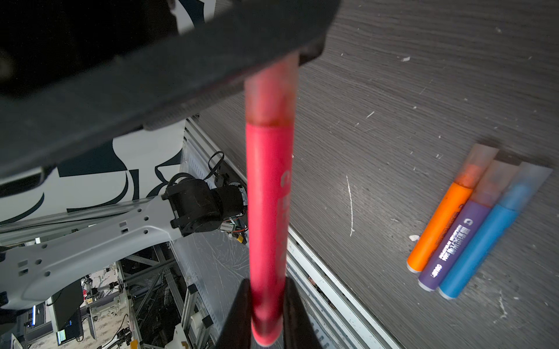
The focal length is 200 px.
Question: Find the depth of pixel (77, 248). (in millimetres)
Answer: It's 264 mm away.

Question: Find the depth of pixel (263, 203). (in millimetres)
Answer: It's 63 mm away.

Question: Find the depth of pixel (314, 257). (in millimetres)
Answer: It's 316 mm away.

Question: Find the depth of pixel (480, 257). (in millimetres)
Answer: It's 171 mm away.

